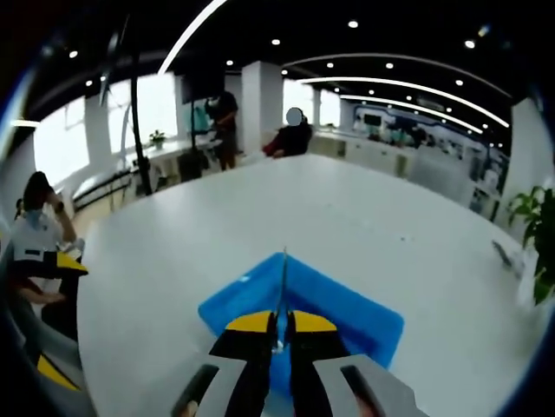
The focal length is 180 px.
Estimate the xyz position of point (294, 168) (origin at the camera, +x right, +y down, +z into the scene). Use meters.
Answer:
(0.060, -0.218, 0.749)

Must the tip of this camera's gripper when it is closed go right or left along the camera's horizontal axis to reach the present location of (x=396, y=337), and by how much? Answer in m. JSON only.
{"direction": "right", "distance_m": 0.104}

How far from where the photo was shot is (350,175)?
0.693 meters

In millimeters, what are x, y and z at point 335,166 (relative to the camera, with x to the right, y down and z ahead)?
(262, -259, 821)

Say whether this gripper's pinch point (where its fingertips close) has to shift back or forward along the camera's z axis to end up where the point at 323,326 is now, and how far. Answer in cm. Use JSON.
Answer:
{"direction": "back", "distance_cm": 4.3}

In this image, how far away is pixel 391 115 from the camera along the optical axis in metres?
3.812

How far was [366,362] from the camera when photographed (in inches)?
1.86

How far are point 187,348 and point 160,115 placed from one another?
4448mm

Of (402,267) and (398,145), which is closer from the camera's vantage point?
(402,267)

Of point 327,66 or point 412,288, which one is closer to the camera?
point 412,288

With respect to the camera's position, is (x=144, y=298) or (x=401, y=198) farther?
(x=401, y=198)

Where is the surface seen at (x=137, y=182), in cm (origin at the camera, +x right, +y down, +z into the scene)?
(-160.1, -43.8, 157.8)

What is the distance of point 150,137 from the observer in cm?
218.8

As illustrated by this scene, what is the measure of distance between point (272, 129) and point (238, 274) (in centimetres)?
417.9

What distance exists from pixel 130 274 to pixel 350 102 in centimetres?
649.4

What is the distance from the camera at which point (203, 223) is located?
0.380 meters

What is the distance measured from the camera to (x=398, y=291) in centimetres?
22.3

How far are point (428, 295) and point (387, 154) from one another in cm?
239.9

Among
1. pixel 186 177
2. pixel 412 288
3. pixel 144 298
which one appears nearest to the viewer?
pixel 144 298

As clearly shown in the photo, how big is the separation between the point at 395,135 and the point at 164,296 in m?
5.415

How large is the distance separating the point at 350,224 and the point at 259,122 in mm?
3797

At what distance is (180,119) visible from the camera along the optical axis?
3.301 m

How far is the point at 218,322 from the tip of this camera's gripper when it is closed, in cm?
8.1

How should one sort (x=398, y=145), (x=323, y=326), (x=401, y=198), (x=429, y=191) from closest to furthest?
(x=323, y=326)
(x=401, y=198)
(x=429, y=191)
(x=398, y=145)

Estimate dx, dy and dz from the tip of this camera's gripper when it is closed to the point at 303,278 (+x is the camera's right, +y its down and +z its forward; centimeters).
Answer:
(2.3, 0.6, 8.2)

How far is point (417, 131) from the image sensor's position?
3408 mm

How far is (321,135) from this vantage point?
9.848ft
